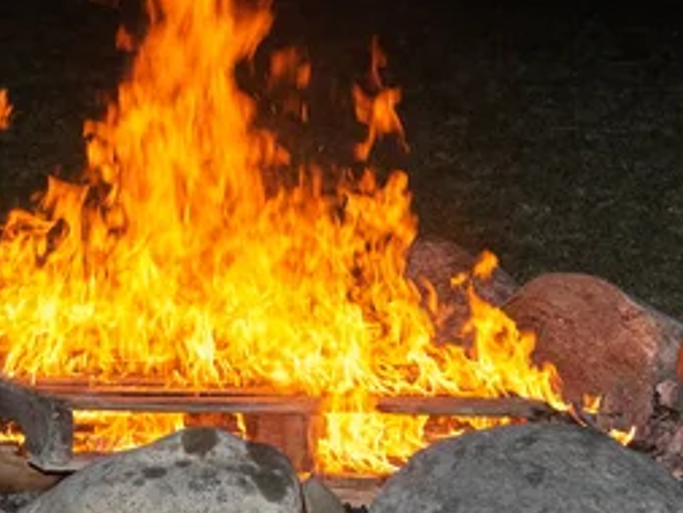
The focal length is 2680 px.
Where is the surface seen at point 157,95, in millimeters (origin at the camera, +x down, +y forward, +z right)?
(-439, 7301, -501)

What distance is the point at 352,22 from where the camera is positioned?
16.6m

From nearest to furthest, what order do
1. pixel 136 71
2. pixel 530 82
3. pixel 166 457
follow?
pixel 166 457 < pixel 136 71 < pixel 530 82

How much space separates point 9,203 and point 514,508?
215 inches

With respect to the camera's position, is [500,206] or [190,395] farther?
[500,206]

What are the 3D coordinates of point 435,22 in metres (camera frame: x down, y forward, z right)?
(-1.44, 16.61, 0.58)

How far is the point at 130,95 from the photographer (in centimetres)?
730

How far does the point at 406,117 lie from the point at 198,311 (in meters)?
6.45

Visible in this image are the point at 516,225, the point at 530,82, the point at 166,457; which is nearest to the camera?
the point at 166,457

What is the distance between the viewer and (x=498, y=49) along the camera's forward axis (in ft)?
51.0

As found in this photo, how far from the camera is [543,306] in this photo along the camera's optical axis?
7.52 meters

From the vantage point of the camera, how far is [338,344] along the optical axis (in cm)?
690

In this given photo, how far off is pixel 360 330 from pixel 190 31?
100 centimetres

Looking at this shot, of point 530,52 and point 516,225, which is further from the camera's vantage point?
point 530,52

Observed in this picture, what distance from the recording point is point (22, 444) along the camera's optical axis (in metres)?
6.52

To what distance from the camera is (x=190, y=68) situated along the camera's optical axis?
729 cm

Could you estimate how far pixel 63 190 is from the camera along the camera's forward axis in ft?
25.4

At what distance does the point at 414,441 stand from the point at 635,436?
75cm

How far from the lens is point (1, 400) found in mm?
6417

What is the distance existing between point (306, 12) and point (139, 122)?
9986 millimetres

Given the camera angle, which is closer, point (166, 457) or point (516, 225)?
point (166, 457)

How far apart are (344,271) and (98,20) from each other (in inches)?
367

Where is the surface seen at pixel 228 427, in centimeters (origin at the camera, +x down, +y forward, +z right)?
(42, 663, -28)
